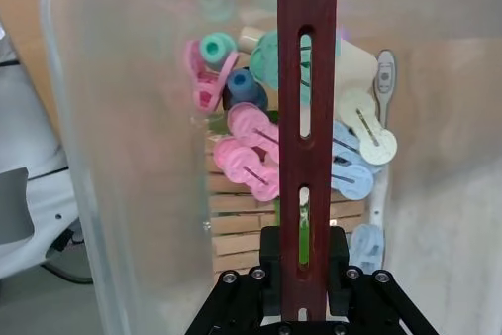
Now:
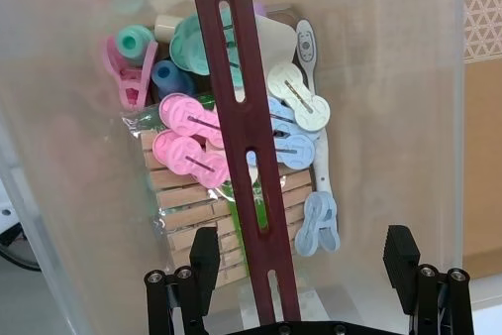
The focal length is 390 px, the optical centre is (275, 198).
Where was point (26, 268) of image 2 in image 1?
[75, 282]
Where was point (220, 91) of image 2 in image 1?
moved
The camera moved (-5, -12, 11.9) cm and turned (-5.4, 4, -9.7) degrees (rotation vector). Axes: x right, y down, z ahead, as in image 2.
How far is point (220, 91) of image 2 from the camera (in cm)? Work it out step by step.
Match in image 1: it moved, so can't triangulate
Estimated depth ≈ 14.8 cm
